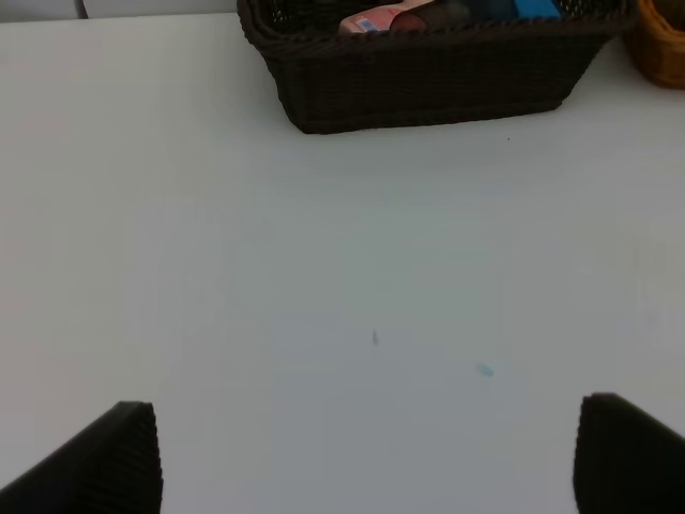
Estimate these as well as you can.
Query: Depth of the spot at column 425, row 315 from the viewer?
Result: 0.429 m.
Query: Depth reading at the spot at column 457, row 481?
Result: 0.365 m.
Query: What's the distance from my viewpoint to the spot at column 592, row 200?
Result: 0.491 m.
